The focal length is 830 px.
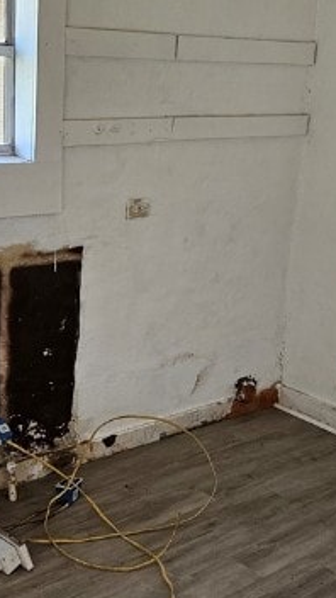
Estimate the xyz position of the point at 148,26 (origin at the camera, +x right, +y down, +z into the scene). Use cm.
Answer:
(-8, -106, 324)

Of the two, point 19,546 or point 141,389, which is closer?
point 19,546

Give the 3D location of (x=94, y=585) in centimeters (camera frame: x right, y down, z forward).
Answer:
(-24, 95, 276)

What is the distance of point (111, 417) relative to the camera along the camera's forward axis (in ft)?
11.9

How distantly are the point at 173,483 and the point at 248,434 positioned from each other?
63 cm

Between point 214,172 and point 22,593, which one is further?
point 214,172

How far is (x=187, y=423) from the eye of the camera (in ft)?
12.8

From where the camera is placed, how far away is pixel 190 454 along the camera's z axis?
3.70 metres

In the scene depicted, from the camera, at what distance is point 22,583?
2.75 meters

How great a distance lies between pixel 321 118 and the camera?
12.8 feet

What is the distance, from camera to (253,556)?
2.96 metres

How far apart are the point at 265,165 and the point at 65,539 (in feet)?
6.24

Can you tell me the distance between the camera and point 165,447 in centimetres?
376

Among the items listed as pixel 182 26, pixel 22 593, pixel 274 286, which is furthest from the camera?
pixel 274 286

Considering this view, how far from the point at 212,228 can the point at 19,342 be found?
3.46 ft

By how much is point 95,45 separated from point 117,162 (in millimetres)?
460

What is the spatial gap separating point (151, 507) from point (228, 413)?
0.95 metres

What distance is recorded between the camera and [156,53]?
10.8 ft

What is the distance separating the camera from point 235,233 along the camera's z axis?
385 centimetres

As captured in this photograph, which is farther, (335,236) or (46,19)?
(335,236)

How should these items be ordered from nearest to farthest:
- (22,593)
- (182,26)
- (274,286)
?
(22,593)
(182,26)
(274,286)

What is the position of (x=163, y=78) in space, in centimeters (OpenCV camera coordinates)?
(-2, -88, 335)

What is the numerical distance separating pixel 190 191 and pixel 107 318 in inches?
26.1
